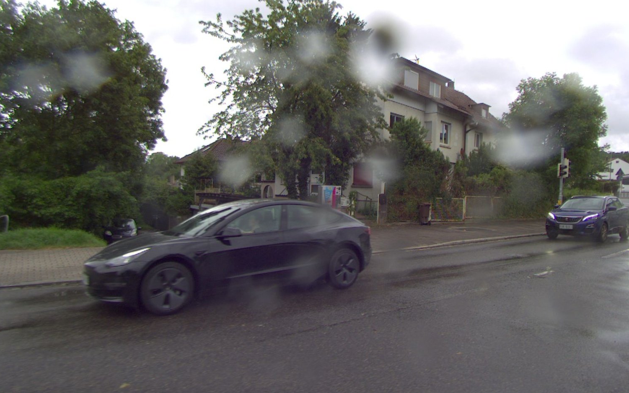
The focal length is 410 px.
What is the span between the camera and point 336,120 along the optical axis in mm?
18195

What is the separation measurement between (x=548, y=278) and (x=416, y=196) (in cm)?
1122

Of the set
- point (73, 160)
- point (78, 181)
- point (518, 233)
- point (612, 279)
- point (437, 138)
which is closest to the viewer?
point (612, 279)

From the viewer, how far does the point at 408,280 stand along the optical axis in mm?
18395

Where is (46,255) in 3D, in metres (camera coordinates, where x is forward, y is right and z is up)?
(8.72, -5.69, -1.21)

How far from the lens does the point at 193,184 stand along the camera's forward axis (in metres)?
35.3

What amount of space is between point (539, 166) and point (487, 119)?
347 inches

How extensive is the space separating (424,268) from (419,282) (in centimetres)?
63

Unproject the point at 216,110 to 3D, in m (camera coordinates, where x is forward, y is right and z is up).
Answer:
(19.24, -4.58, 3.85)

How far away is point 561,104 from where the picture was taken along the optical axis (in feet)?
76.7

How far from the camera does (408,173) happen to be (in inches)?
724

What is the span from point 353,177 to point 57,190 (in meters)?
15.6

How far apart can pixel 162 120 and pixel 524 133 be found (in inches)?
1204

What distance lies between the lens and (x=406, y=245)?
12108 millimetres

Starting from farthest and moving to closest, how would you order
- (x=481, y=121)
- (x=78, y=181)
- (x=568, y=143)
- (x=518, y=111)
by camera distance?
(x=481, y=121), (x=518, y=111), (x=568, y=143), (x=78, y=181)

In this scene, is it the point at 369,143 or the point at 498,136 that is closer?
the point at 369,143

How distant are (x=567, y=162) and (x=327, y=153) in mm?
14134

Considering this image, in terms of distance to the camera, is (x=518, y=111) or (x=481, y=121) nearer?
(x=518, y=111)

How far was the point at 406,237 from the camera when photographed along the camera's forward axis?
42.8 ft

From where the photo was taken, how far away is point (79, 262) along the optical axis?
8.32m

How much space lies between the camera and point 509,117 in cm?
2559

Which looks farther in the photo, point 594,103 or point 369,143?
point 594,103

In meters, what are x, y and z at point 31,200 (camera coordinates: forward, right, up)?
(17.64, -12.13, -0.15)
